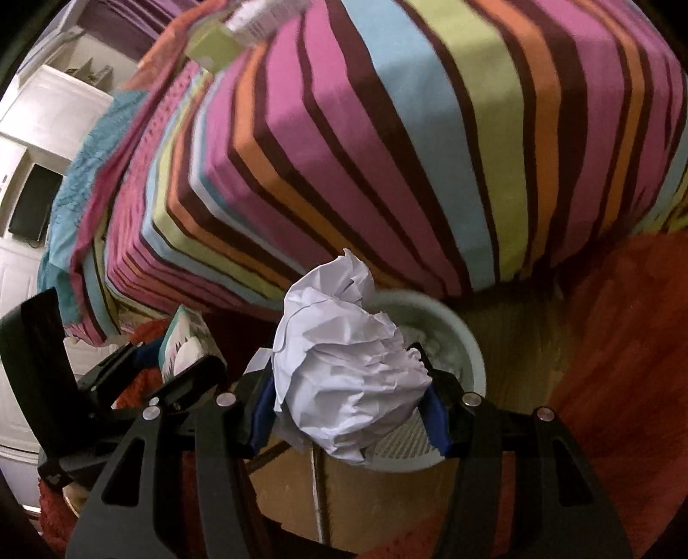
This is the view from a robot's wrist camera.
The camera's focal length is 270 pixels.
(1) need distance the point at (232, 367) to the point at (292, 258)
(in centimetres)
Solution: Somewhere around 28.5 cm.
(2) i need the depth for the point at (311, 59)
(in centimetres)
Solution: Close to 11.8 cm.
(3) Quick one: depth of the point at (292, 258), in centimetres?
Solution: Close to 24.2 cm.
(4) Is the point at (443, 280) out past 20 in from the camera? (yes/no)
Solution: No
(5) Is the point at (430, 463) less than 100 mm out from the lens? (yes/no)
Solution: No
